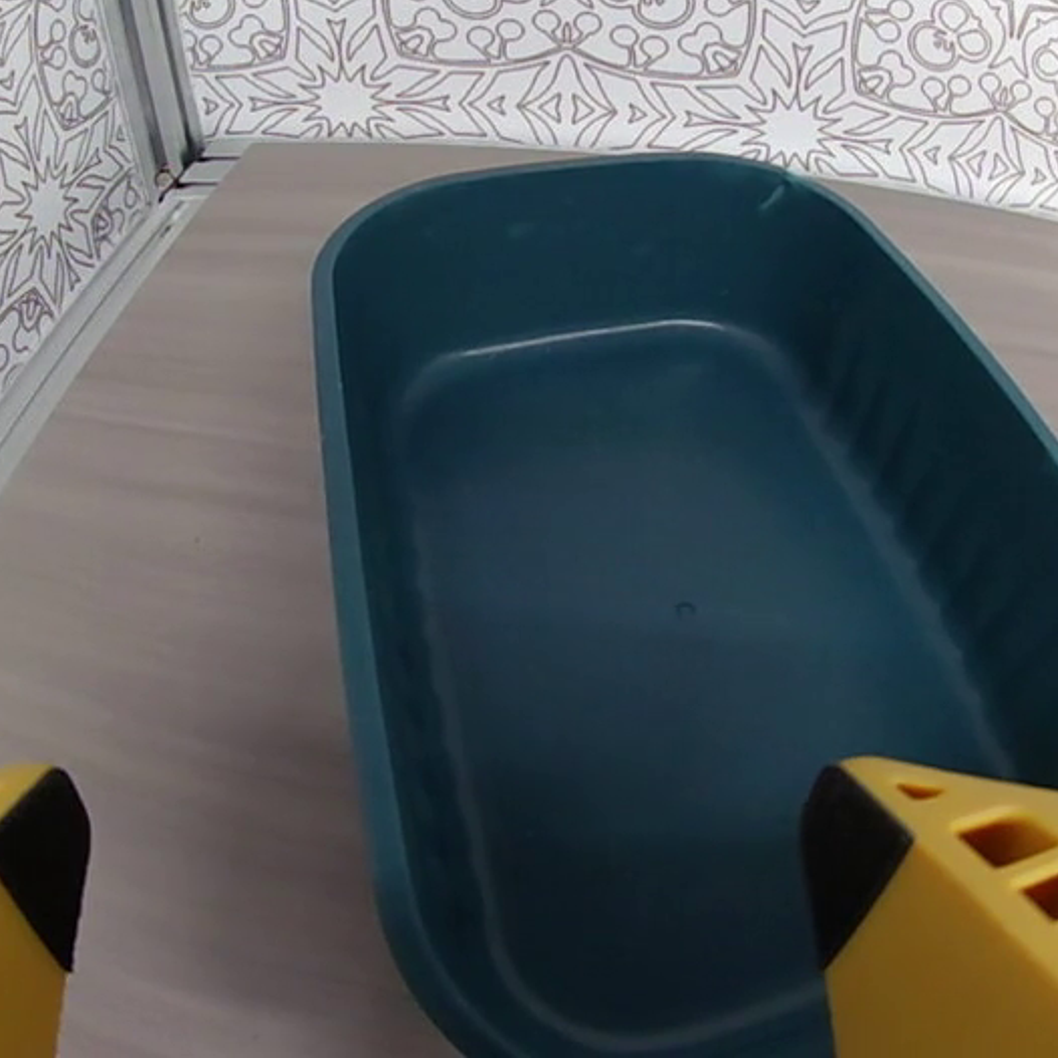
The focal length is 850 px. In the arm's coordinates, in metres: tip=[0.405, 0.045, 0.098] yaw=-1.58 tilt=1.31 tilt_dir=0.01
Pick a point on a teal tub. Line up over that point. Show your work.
Teal tub: at (350, 437)
Where the gripper would land: (442, 904)
Offset right in the picture ≈ -0.017 m
Offset up in the picture ≈ 0.099 m
Picture right, in the arm's axes = (cos(yaw), sin(yaw)) = (cos(-1.58), sin(-1.58)) = (-0.009, -1.000)
Picture up, in the arm's axes = (-sin(yaw), cos(yaw)) = (1.000, -0.009)
Move = offset right × picture right + offset up × picture up = -0.017 × (-0.009, -1.000) + 0.099 × (1.000, -0.009) = (0.099, 0.016) m
Target = tip + move = (0.405, 0.045) + (0.099, 0.016) = (0.504, 0.061) m
Length of the move = √(0.099² + 0.016²) = 0.100 m
Lined up to begin with (within 0.02 m)? 0.100 ≥ 0.02, so no
